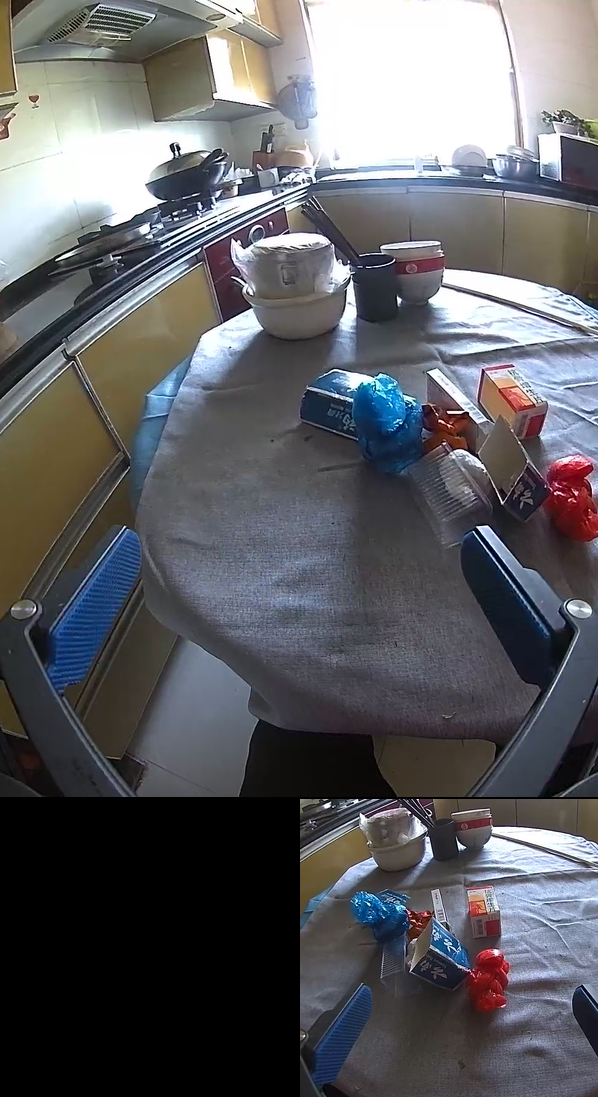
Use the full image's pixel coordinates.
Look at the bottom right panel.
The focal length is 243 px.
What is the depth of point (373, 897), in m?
0.34
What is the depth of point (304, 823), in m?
0.67
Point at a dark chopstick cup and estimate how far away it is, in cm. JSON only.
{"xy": [443, 839], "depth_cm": 63.4}
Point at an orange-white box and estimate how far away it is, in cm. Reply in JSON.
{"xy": [484, 912], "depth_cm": 37.2}
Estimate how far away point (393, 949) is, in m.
0.34
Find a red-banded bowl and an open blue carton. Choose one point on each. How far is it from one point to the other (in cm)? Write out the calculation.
Red-banded bowl: pixel (473, 829), depth ≈ 63.5 cm
Open blue carton: pixel (439, 957), depth ≈ 28.7 cm
Gap across the image ≈ 28.6 cm
Depth gap = 63.5 − 28.7 = 34.8 cm
Straight-line distance = √(gap across the image² + depth gap²) = √(28.6² + 34.8²) = 45.0 cm
